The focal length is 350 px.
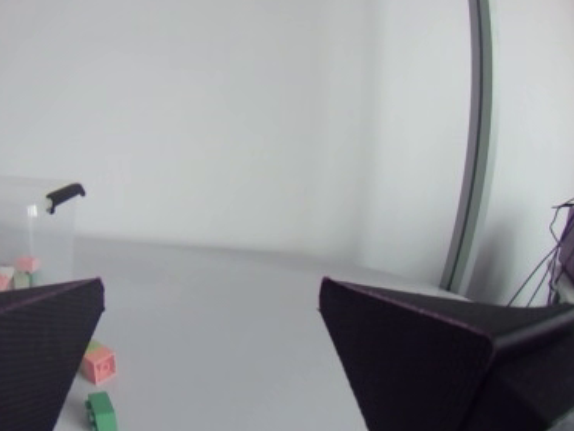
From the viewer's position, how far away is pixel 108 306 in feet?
1.528

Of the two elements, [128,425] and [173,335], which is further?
[173,335]

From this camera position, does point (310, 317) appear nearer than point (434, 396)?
No

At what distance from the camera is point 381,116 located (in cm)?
83.7

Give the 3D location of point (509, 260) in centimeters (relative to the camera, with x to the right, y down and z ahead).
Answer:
(81.4, 16.6, 107.5)

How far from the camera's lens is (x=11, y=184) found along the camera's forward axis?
1.464 feet

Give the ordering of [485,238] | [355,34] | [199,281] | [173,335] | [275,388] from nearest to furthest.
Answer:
[275,388] < [173,335] < [199,281] < [355,34] < [485,238]

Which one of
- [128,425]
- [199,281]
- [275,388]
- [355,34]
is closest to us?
[128,425]

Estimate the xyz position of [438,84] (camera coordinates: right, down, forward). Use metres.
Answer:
(0.431, -0.343, 0.853)

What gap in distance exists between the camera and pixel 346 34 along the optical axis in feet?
2.523

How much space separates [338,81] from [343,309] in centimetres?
78.6

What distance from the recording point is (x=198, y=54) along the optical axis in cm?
70.6

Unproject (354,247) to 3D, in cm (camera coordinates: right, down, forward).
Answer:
(17.7, 8.4, 90.6)

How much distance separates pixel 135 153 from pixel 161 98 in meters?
0.140

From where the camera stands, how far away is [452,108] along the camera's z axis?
2.885 feet

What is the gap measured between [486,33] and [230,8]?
57.4 cm

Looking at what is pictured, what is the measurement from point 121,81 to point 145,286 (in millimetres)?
463

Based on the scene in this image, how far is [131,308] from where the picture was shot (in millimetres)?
478

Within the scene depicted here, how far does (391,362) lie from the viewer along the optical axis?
71 millimetres

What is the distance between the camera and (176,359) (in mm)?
387

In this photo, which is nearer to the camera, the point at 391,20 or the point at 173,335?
the point at 173,335

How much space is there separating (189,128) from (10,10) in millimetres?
584

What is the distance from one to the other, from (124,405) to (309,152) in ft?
2.175
